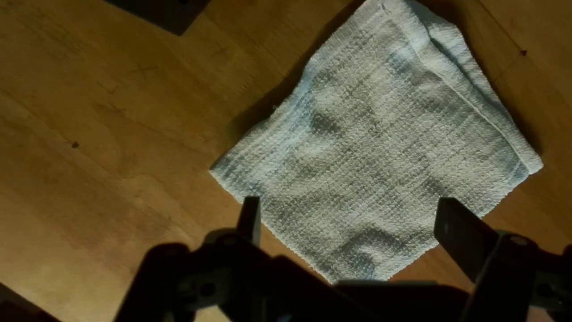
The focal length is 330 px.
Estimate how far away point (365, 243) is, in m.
0.291
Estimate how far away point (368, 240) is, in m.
0.291
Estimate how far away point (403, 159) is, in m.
0.275
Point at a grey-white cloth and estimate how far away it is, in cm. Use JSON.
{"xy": [390, 134], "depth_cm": 27.1}
